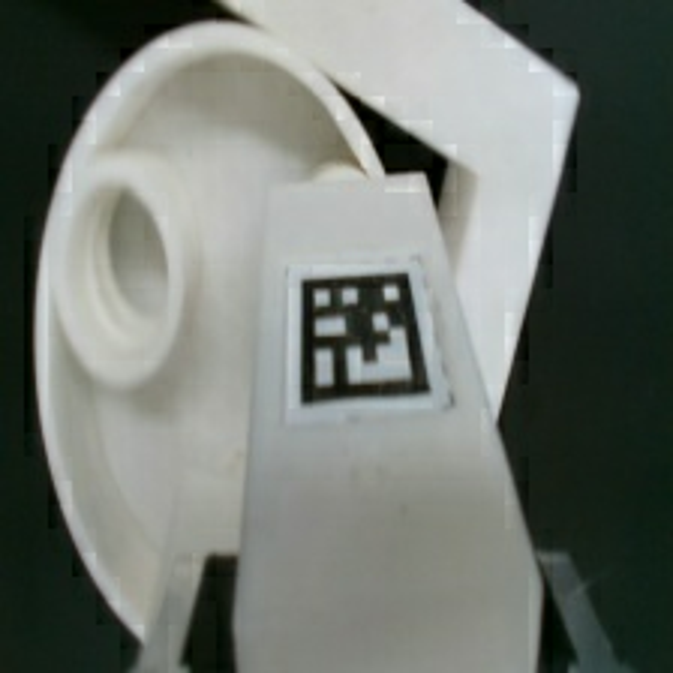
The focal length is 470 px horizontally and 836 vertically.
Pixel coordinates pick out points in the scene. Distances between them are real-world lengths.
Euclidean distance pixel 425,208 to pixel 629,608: 13.9 cm
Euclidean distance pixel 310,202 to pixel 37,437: 11.2 cm
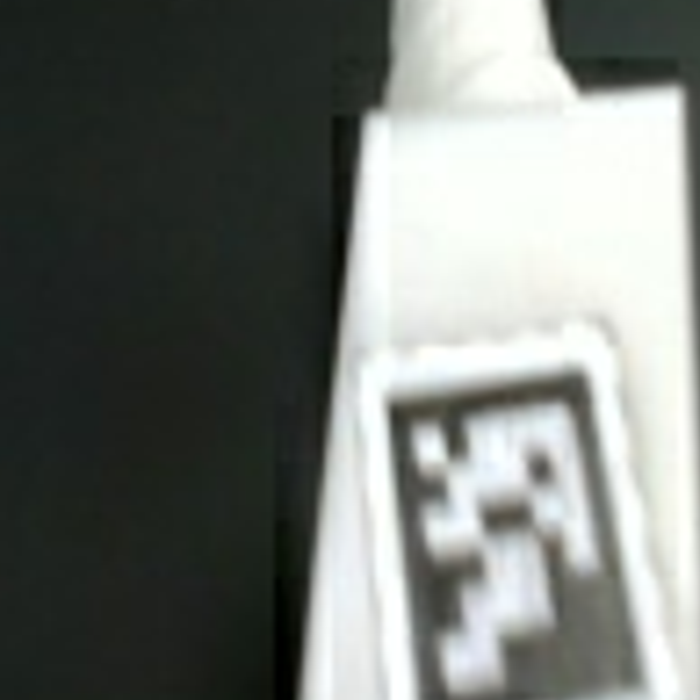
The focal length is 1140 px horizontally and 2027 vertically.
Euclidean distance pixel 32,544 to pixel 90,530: 0.7 cm
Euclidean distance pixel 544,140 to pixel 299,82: 6.0 cm
